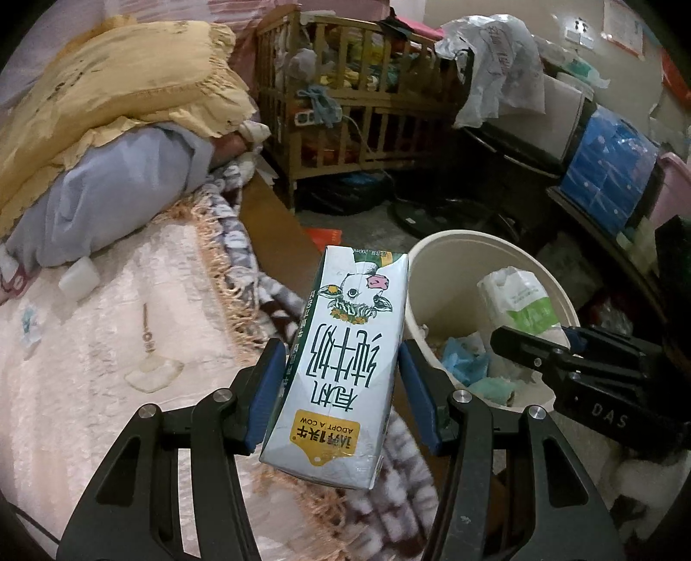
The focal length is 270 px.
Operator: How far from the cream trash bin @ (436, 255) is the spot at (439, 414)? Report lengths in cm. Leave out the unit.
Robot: 30.1
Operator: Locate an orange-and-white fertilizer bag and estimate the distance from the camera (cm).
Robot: Not in view.
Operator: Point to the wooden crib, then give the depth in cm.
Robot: (346, 99), 77.5 cm
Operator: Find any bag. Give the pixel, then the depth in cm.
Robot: (518, 298), 15.2 cm
